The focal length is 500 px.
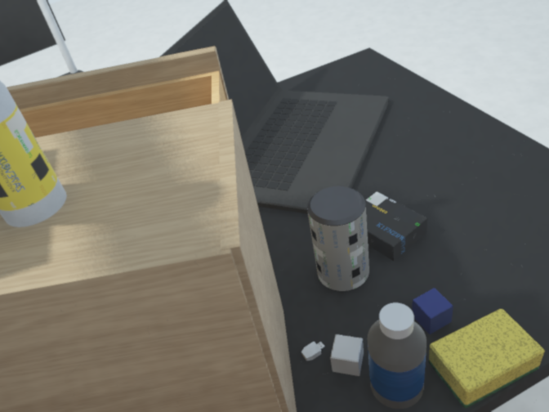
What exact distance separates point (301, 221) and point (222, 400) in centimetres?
37.0

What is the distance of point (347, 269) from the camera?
1.946 feet

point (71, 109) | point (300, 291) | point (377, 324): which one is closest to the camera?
point (377, 324)

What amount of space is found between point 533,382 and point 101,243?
46.0 cm

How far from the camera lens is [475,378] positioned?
0.48 metres

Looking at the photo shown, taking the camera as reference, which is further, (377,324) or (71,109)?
(71,109)

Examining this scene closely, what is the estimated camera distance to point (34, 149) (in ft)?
1.06

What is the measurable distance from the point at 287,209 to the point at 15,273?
0.48m

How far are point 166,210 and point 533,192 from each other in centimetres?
57.2

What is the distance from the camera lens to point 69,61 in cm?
185.7

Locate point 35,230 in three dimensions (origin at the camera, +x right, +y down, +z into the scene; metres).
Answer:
(-0.160, 0.016, 0.335)

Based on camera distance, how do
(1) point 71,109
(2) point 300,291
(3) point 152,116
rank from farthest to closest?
1. (2) point 300,291
2. (1) point 71,109
3. (3) point 152,116

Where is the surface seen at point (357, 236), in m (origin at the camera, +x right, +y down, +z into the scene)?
(0.094, 0.035, 0.566)

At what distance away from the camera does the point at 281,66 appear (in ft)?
8.78

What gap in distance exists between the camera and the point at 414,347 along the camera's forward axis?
0.45 m

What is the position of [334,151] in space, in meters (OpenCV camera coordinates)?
(0.099, -0.090, 0.827)

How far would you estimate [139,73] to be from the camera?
21.76 inches

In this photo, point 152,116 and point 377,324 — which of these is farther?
point 377,324

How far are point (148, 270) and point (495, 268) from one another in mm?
473

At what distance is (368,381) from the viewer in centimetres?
53.1

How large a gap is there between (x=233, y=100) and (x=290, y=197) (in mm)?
238

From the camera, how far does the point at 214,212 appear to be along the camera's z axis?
0.32 meters
